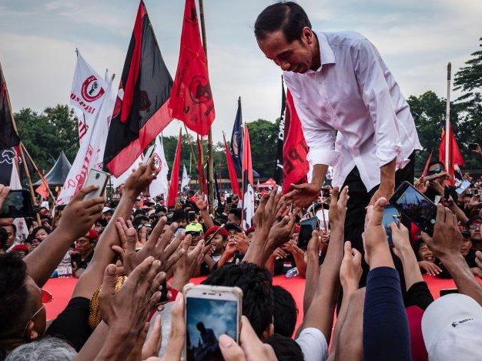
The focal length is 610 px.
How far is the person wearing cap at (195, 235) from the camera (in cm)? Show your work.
Endpoints: (194, 221), (194, 246)
Real size ≈ 30.7 cm
Size in pixels = 246 - 221 = 25 px
Depth = focal length * real size / size in pixels = 610 * 30.7 / 25 = 749.1 cm
